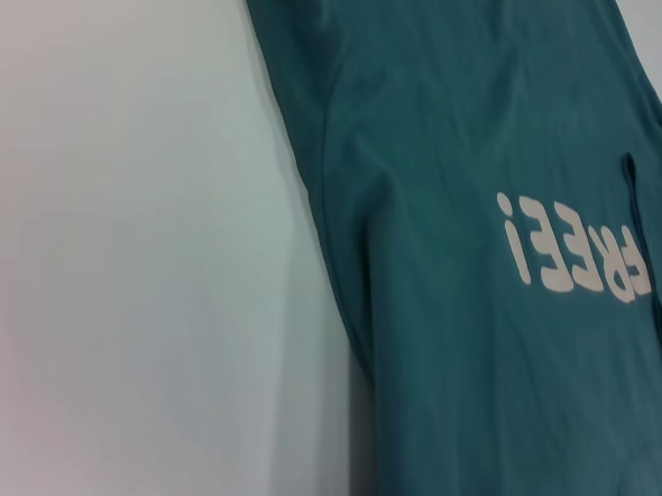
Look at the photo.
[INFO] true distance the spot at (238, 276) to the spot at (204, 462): 0.058 metres.
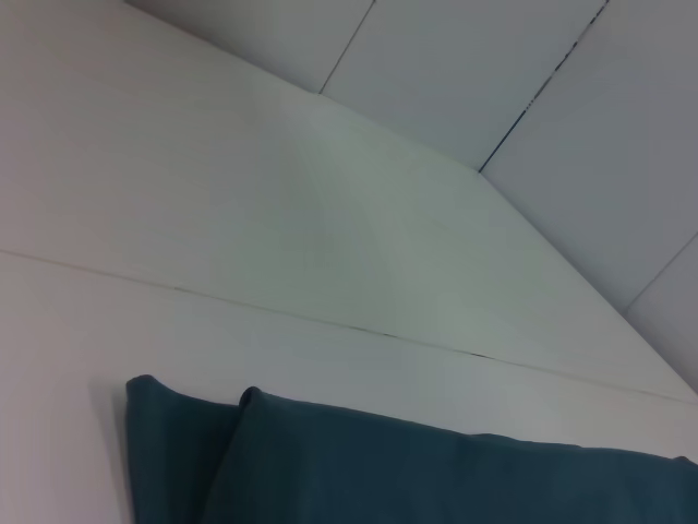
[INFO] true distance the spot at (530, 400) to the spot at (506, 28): 0.719 metres.
